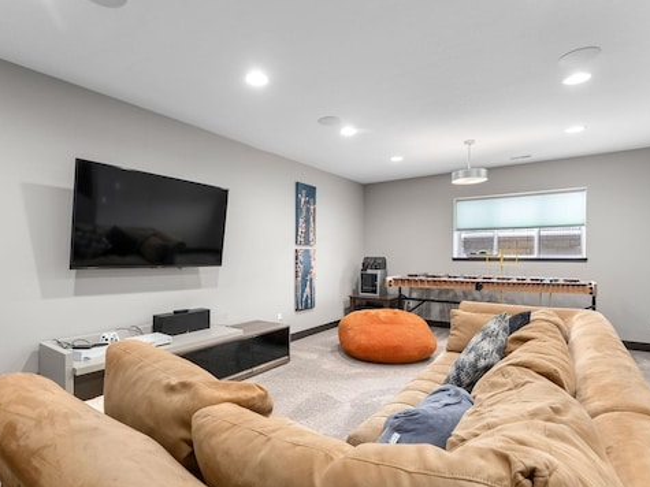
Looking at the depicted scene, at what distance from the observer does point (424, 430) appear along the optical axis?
1119 mm

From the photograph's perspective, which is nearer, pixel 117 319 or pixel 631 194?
pixel 117 319

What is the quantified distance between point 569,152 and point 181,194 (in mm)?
4616

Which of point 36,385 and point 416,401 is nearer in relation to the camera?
point 36,385

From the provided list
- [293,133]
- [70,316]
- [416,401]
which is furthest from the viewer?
[293,133]

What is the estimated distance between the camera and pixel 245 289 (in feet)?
14.4

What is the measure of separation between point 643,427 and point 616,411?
125 millimetres

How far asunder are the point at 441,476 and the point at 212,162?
12.7 ft

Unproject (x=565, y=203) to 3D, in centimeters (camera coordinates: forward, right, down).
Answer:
(534, 317, -53)

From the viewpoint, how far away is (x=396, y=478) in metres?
0.62

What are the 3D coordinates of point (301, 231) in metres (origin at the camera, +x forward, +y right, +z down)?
(5.26, -0.33, -0.15)

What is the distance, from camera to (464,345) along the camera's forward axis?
2.93 m

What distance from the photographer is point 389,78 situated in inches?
113

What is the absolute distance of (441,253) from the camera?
6122 mm

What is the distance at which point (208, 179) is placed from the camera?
397 cm

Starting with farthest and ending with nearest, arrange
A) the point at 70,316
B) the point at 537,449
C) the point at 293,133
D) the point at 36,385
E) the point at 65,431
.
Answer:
the point at 293,133 > the point at 70,316 > the point at 36,385 > the point at 65,431 > the point at 537,449

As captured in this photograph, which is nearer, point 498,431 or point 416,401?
point 498,431

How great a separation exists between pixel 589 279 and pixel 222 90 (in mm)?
4916

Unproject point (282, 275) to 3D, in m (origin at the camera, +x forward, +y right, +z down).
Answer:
(4.93, -0.55, 0.42)

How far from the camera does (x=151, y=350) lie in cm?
133

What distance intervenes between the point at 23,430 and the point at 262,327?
9.96ft

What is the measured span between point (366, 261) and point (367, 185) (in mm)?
1370

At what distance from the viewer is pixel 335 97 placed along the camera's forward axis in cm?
320
